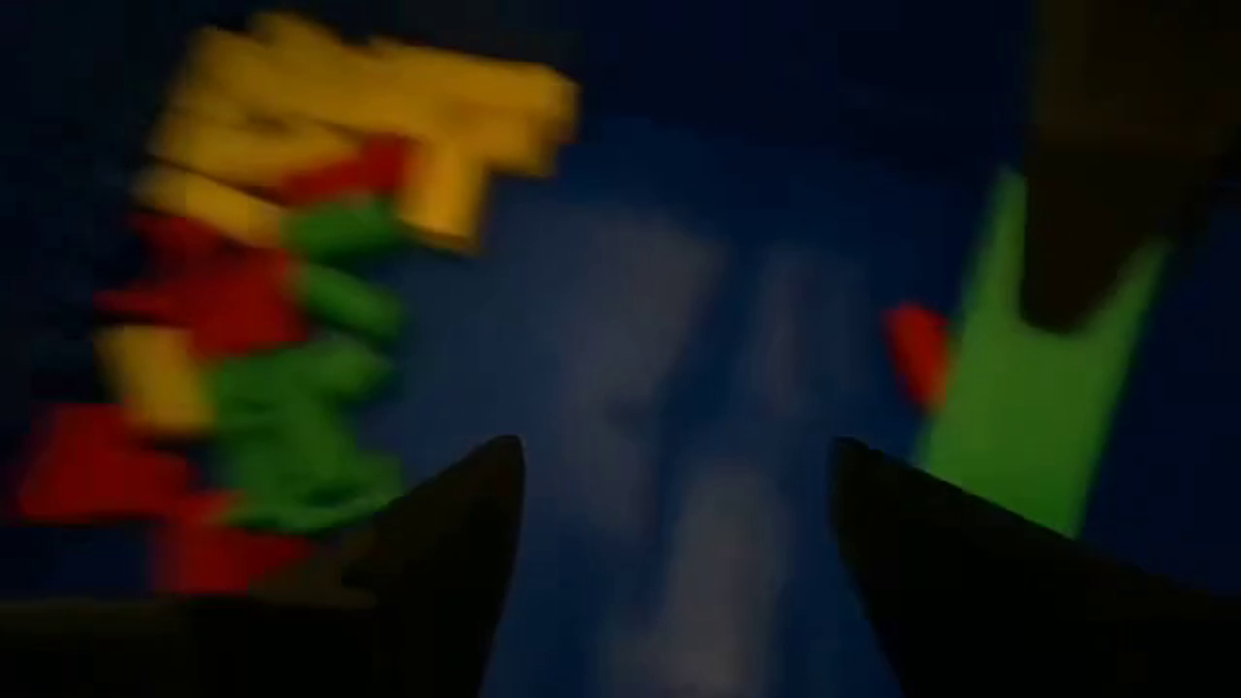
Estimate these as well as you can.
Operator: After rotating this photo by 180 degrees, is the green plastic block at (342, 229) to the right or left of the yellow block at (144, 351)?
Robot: left
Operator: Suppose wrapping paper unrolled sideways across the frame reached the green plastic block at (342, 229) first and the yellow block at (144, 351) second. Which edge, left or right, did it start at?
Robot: right
